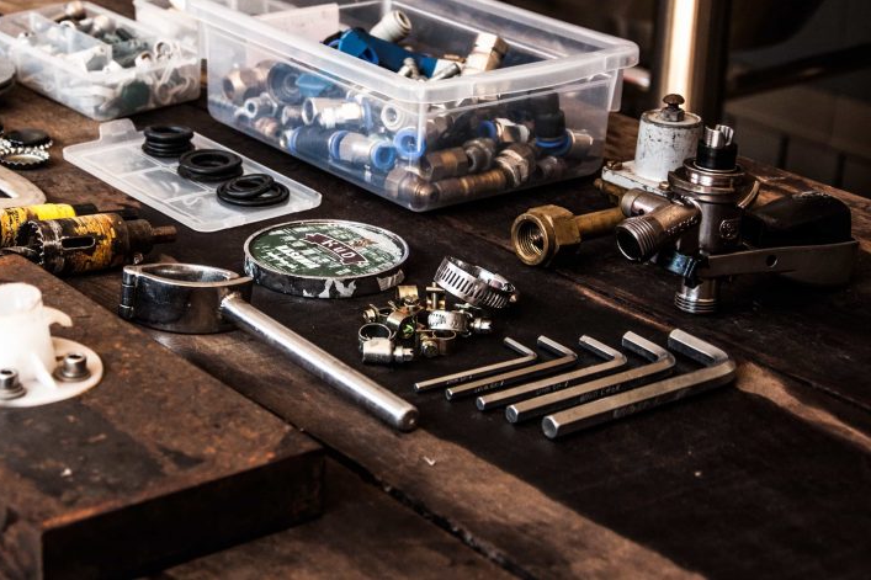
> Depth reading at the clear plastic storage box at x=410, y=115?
1.3 m
